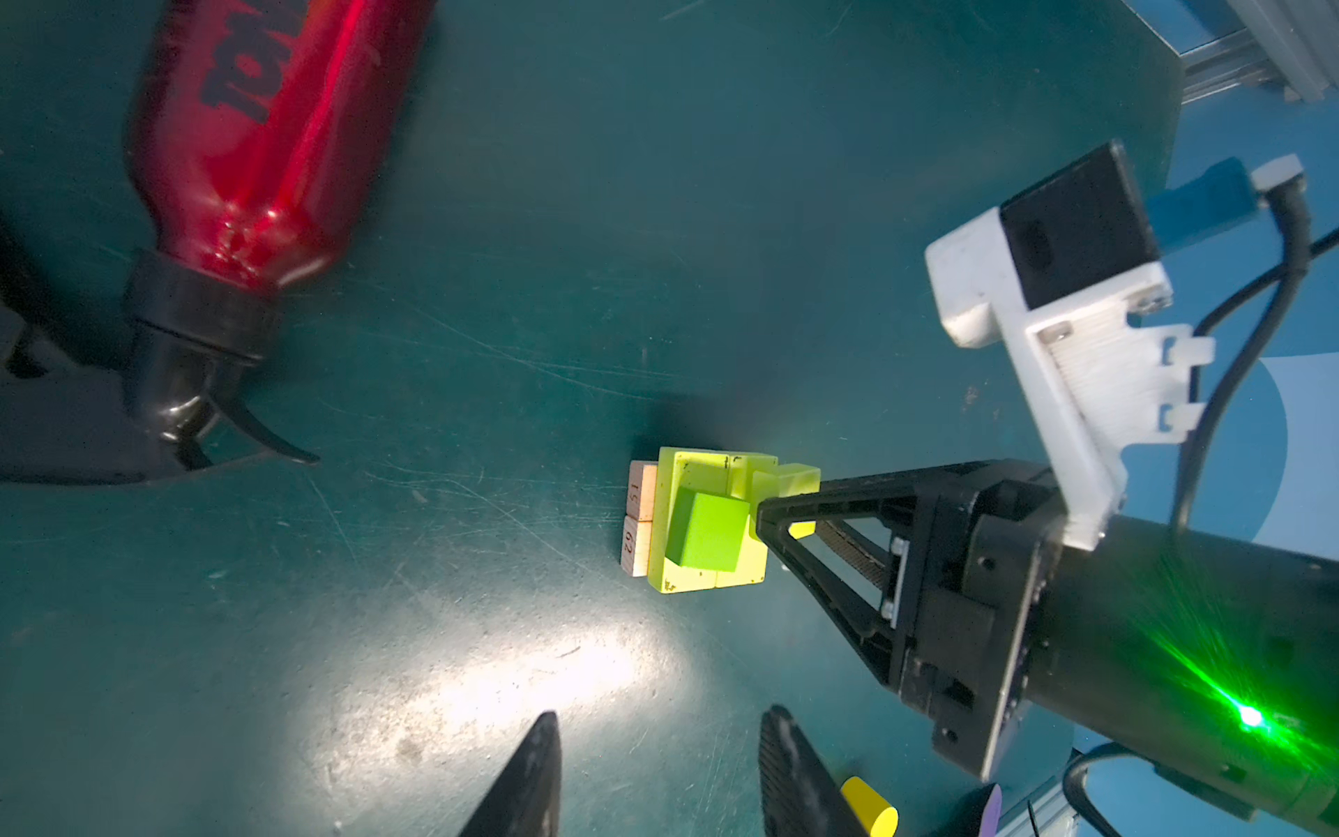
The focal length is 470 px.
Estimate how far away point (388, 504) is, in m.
0.18
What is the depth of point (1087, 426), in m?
0.13
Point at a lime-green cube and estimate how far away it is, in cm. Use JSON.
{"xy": [708, 524], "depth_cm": 20.1}
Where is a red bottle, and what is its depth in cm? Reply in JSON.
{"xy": [272, 91], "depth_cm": 11.3}
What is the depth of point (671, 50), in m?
0.20
